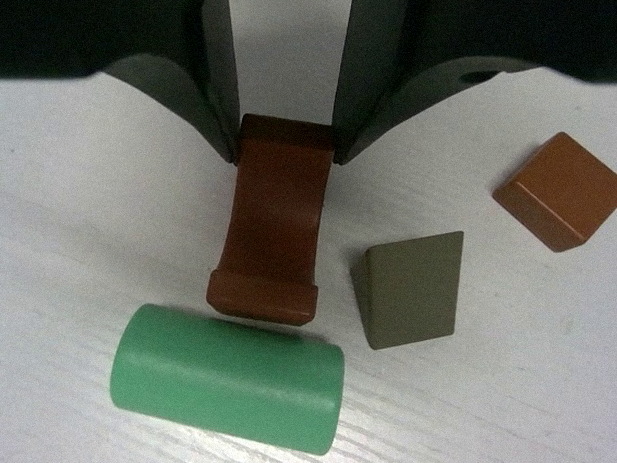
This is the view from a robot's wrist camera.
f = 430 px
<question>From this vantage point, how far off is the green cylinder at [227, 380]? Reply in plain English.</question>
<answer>Looks like 4.3 in.</answer>
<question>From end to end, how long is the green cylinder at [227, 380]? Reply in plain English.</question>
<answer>2.4 in end to end.</answer>
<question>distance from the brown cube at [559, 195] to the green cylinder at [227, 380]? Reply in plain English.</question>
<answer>Best guess: 4.8 in.</answer>
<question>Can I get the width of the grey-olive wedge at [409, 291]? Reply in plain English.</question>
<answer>I'd say 1.2 in.</answer>
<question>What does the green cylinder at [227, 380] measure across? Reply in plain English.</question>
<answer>About 1.1 in, judging by the image.</answer>
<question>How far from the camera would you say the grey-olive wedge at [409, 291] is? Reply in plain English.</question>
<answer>Somewhere near 5.1 in.</answer>
